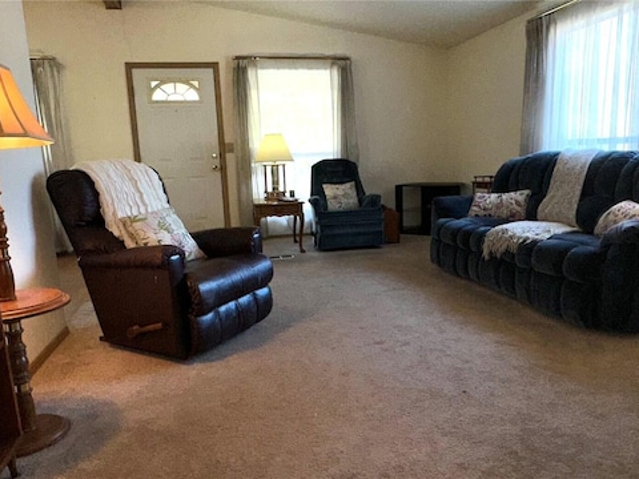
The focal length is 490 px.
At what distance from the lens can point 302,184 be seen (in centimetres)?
595

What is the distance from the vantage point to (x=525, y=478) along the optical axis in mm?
1453

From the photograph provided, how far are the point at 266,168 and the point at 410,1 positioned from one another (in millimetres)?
2338

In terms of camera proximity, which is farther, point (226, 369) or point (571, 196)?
point (571, 196)

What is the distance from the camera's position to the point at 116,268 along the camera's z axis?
7.93 feet

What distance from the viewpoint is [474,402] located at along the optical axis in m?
1.91

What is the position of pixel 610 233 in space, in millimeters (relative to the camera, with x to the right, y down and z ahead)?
(1458, -30, 2415)

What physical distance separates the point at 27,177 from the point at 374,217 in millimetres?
3257

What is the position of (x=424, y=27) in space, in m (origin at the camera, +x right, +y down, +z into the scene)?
(1.15, -2.33, 5.33)

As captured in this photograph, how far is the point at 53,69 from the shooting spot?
5.24 metres

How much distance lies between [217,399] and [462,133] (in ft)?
16.0

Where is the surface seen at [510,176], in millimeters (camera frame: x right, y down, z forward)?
(1599, -529, 4047)

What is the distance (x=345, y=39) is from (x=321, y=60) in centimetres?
42

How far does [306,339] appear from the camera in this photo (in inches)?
105

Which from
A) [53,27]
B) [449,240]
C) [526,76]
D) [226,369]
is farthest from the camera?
[53,27]

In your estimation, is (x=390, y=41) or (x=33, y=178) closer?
(x=33, y=178)

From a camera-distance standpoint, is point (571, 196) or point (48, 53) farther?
point (48, 53)

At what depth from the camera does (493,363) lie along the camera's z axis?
2.24m

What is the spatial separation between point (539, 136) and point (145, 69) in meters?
4.18

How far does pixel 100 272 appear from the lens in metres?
2.47

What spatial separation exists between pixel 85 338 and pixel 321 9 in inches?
160

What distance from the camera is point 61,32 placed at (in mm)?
5266

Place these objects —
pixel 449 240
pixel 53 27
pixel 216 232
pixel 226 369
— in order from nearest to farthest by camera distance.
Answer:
pixel 226 369, pixel 216 232, pixel 449 240, pixel 53 27
